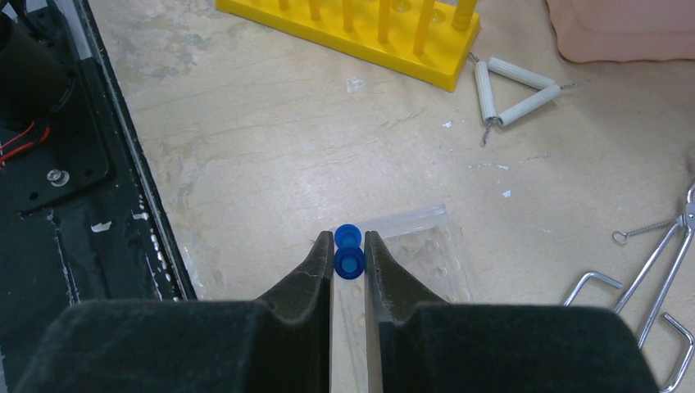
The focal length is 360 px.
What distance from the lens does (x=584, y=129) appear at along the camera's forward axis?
281 millimetres

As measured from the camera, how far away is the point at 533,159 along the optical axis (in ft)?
0.895

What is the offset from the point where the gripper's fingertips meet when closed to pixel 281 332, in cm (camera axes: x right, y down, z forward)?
(-0.7, 0.1, -10.5)

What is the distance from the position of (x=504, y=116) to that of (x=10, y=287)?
0.373 meters

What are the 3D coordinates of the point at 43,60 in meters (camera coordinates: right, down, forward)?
(-0.235, -0.107, 0.265)

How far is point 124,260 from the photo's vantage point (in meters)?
0.249

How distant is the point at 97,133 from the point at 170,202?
0.278 feet

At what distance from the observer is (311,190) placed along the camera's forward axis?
26.8 centimetres

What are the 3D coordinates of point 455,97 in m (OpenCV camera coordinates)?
(0.084, -0.087, 0.294)

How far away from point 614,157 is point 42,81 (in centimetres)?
43.9

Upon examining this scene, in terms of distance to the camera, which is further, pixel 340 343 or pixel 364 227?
pixel 364 227

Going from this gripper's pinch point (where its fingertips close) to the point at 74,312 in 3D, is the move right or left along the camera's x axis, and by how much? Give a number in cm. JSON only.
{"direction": "left", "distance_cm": 2.5}

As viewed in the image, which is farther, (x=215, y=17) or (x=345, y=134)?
(x=215, y=17)

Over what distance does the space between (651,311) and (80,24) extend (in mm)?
523

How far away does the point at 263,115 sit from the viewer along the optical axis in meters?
0.293

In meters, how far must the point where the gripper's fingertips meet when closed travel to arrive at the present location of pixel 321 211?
0.115

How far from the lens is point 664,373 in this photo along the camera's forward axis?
22.0 cm

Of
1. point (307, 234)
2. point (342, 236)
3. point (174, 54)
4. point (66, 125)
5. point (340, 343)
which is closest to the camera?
point (342, 236)

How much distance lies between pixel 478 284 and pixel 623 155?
157 millimetres

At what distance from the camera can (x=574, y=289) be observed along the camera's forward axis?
0.236 meters

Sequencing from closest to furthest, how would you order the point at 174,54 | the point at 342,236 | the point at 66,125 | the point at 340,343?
1. the point at 342,236
2. the point at 340,343
3. the point at 66,125
4. the point at 174,54

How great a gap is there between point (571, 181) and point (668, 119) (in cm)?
10.4

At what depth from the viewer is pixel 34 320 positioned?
0.232 m

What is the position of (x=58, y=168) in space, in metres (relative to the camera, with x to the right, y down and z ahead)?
(-0.225, -0.026, 0.267)

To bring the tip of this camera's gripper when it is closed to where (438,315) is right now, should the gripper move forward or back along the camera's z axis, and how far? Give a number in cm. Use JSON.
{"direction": "back", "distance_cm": 11.5}

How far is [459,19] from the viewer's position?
29.1 centimetres

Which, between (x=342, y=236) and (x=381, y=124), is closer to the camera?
(x=342, y=236)
